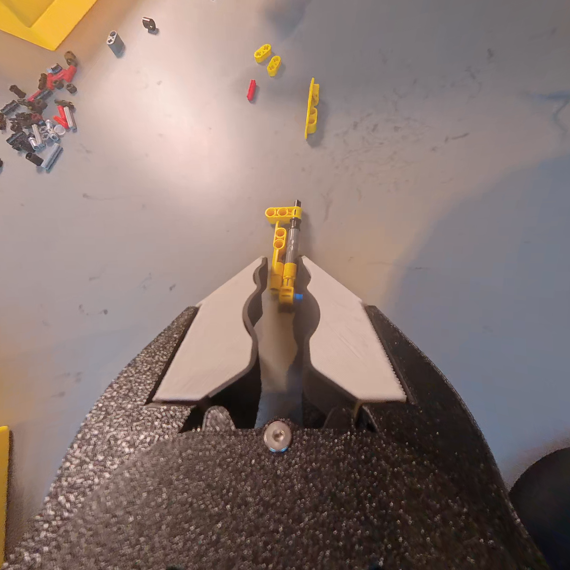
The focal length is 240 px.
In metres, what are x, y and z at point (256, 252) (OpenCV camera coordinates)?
(-0.019, -0.022, 0.161)

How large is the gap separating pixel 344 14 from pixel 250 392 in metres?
0.28

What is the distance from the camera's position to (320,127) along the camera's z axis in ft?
0.57

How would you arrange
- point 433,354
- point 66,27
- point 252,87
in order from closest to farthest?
point 433,354, point 252,87, point 66,27

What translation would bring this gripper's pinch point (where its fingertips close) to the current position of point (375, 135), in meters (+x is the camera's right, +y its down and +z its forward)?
(0.063, -0.090, 0.015)

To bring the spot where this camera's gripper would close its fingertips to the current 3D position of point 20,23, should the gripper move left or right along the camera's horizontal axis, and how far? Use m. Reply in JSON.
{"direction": "left", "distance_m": 0.221}

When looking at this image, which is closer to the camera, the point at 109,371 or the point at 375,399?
the point at 375,399

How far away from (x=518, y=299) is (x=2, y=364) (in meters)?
0.33

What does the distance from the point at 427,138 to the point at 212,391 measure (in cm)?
19.8

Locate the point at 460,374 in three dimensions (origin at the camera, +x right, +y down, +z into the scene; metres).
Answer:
(0.095, 0.048, 0.130)

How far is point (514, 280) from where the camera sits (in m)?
0.14

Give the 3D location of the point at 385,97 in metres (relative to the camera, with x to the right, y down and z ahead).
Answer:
(0.072, -0.136, 0.173)

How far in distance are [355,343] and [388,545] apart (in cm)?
4.8

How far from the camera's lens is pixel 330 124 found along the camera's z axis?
0.572ft

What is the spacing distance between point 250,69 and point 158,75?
8.3cm

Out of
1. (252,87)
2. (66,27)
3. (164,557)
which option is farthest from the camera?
(66,27)

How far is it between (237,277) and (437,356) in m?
0.12

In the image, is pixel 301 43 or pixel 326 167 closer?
pixel 326 167

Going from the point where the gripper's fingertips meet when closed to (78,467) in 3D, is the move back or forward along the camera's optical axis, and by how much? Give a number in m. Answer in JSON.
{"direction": "back", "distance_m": 0.102}

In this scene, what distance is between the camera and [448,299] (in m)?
0.14

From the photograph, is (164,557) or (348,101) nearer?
(164,557)

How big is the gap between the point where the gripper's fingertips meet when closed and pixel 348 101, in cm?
13.1

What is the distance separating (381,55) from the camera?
0.592 ft

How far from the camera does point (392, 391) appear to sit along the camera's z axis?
6.6 centimetres

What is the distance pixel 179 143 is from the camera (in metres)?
0.19

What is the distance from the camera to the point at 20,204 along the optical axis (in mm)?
198

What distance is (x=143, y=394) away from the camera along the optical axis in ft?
0.21
